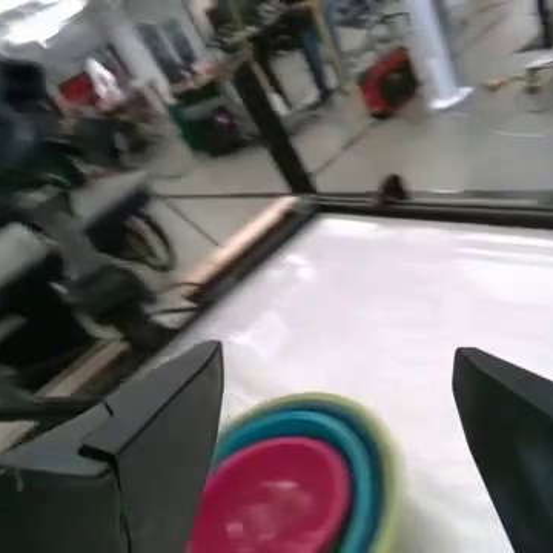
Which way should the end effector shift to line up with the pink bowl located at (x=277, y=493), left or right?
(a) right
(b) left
(b) left
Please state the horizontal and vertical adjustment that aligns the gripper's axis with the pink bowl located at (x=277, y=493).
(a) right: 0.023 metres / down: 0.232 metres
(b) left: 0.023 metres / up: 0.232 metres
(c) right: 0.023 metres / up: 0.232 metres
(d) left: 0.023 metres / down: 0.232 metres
(d) left: 0.023 metres / down: 0.232 metres
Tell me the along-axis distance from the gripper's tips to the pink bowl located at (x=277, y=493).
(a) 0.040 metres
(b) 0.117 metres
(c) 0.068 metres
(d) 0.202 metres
(d) 0.202 metres
